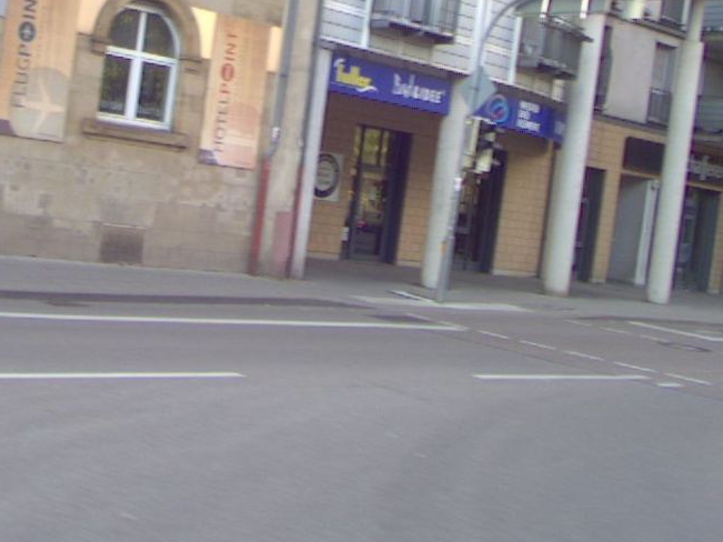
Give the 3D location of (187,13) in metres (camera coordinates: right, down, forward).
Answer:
(-2.59, -3.69, 15.95)

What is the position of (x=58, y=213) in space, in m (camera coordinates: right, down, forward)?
(-4.26, -0.76, 15.00)

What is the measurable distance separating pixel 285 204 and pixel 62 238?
4.12 meters

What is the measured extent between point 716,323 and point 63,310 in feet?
52.1

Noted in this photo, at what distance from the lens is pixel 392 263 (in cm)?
2505

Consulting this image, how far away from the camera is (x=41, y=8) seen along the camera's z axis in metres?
14.3

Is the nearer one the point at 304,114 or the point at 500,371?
the point at 500,371

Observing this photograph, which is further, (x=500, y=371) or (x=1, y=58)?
(x=1, y=58)

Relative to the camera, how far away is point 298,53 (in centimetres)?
1761

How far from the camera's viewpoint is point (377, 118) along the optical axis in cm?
2468

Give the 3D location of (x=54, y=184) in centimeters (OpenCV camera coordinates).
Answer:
(-429, -114, 1490)

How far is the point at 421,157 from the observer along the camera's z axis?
2589 centimetres

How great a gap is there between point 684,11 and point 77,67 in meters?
22.3

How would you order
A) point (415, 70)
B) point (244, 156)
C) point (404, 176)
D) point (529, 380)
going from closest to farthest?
1. point (529, 380)
2. point (244, 156)
3. point (415, 70)
4. point (404, 176)

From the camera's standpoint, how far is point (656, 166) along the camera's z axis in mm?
31875

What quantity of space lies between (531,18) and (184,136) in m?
8.71

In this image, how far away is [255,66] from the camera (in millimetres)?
16984

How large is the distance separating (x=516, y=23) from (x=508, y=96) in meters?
1.40

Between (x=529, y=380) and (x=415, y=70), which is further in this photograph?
(x=415, y=70)

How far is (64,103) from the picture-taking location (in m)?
14.8

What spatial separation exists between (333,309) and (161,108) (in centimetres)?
397

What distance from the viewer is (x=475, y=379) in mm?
10922

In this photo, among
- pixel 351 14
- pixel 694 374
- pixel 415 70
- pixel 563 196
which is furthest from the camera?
pixel 563 196
